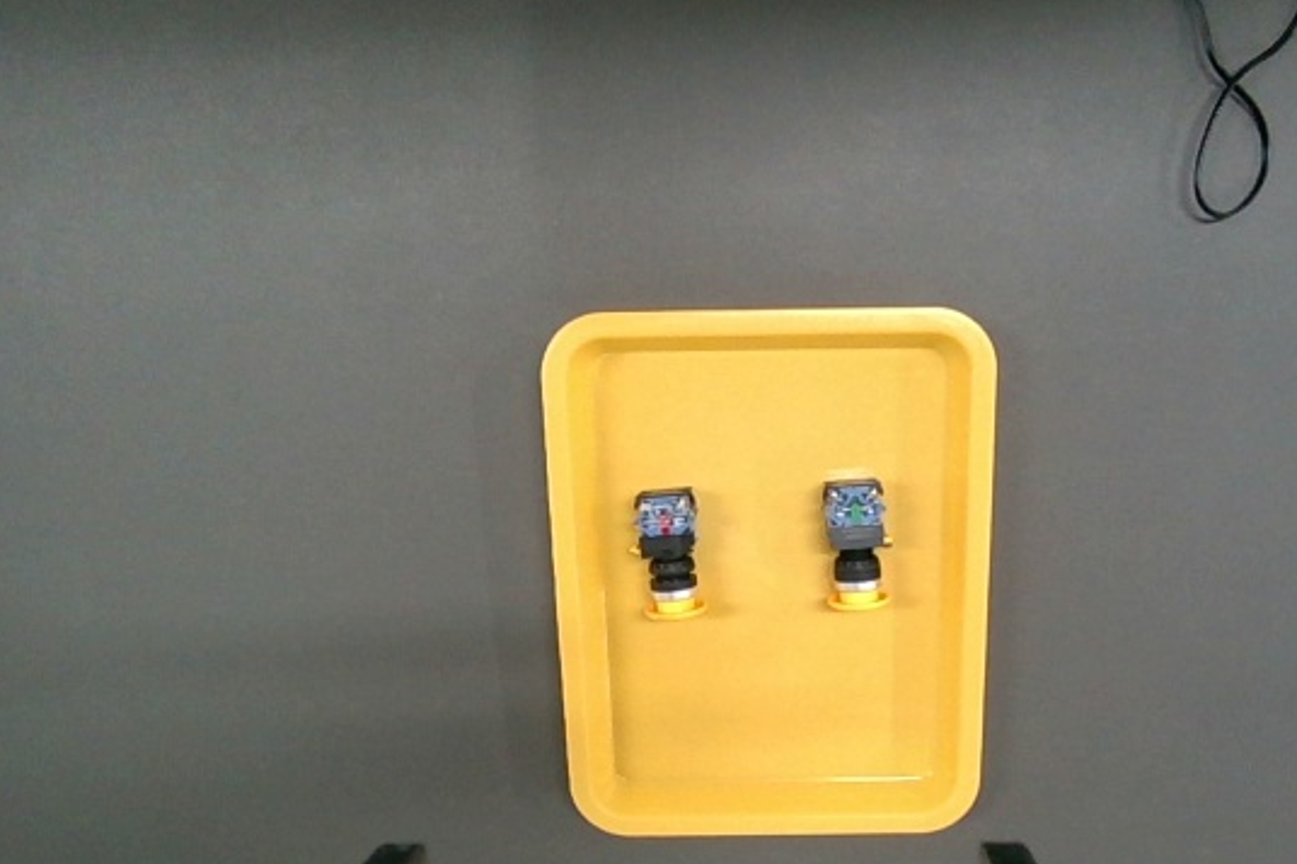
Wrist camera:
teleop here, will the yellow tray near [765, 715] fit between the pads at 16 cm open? no
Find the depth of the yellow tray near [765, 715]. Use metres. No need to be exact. 0.62 m
